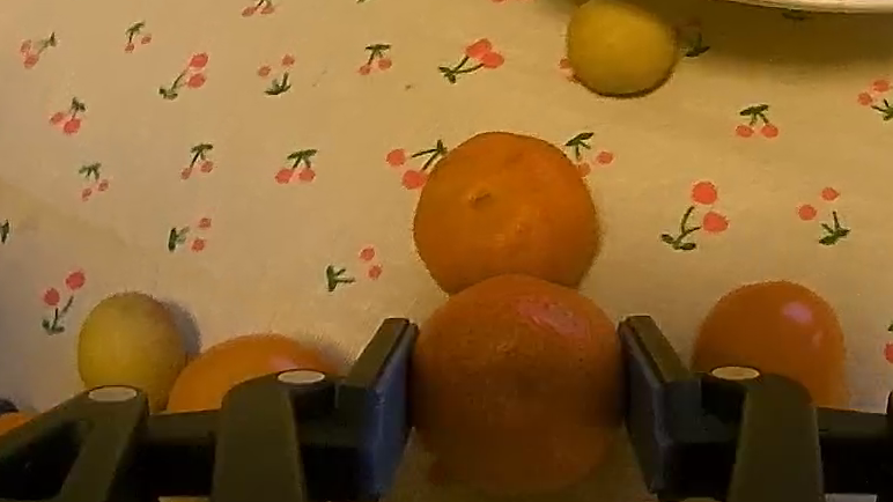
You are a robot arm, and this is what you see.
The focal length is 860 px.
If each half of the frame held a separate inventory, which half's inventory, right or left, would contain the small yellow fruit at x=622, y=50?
Right.
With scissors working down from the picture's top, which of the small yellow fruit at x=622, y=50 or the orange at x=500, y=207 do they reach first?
The small yellow fruit.
